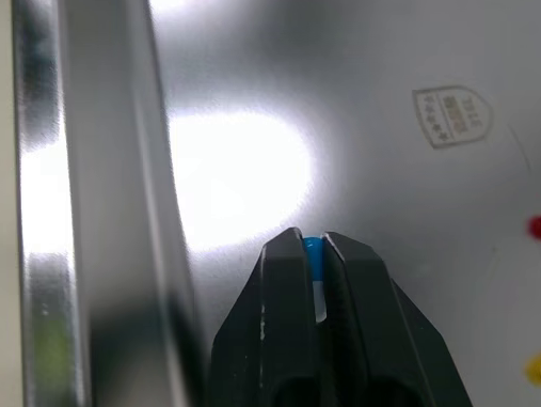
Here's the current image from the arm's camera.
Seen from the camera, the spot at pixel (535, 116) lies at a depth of 131 millimetres.
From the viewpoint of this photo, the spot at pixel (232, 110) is 126 millimetres away.
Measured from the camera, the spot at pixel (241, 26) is 136 millimetres away.
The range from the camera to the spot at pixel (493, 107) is 132 millimetres.
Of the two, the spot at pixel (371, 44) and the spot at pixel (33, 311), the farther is the spot at pixel (371, 44).
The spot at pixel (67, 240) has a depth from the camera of 81 millimetres.
